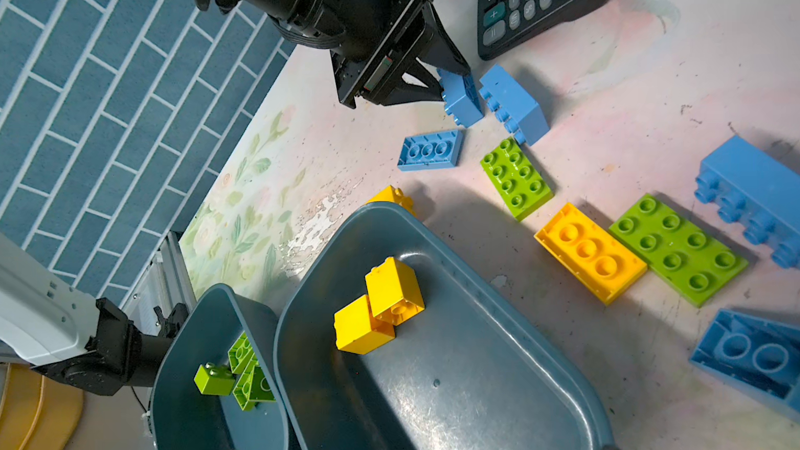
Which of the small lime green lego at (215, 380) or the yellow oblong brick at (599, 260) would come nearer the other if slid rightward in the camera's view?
The small lime green lego.

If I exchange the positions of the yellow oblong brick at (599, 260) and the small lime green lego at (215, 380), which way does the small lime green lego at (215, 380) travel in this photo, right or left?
Right.

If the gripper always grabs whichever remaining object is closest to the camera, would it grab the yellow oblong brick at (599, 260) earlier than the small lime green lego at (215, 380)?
Yes.

